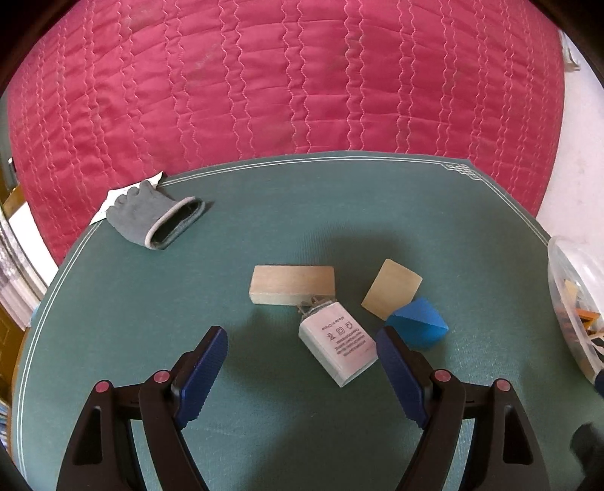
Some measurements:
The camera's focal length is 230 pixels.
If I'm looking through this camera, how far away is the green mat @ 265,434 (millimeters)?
104 millimeters

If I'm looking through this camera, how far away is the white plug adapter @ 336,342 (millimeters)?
122 millimeters

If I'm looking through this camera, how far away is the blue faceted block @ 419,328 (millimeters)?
121 millimeters

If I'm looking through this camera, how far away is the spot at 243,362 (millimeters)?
137 millimeters

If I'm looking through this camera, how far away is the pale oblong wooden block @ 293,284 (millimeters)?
161 millimeters

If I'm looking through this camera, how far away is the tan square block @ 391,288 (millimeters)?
148 millimeters

